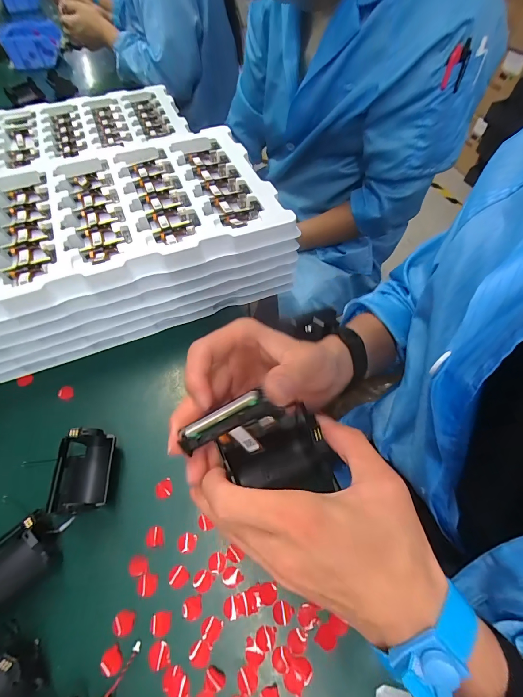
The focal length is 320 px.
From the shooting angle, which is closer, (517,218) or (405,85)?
(517,218)

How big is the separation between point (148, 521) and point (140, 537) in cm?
1.4

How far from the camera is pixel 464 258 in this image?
0.860 feet

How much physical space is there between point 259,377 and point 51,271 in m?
0.239

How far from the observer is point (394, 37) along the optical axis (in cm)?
41.3

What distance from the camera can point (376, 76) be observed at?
0.437 m

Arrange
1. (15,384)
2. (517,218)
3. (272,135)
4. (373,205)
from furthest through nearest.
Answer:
1. (272,135)
2. (373,205)
3. (15,384)
4. (517,218)

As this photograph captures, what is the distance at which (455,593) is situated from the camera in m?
0.174

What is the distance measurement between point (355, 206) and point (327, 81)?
194 mm

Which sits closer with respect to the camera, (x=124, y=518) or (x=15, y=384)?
(x=124, y=518)

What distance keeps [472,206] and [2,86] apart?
1.054 m

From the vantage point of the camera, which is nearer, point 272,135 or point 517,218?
point 517,218

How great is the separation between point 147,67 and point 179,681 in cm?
109.3

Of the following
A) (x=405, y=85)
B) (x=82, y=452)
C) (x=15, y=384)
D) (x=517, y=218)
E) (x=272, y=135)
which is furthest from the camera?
(x=272, y=135)

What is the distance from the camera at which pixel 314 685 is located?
24.2 centimetres

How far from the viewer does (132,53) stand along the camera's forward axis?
0.772 metres

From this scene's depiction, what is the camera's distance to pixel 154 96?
0.669 metres

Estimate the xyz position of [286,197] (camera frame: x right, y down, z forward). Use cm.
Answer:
(5.7, -34.4, 73.1)

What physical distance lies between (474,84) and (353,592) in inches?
23.61

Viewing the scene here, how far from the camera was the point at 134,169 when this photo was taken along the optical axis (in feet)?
1.427

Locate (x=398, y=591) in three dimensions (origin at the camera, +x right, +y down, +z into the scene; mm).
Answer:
(72, 129, 170)

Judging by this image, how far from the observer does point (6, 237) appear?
0.357 metres

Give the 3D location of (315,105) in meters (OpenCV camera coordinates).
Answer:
(0.088, -0.396, 0.522)
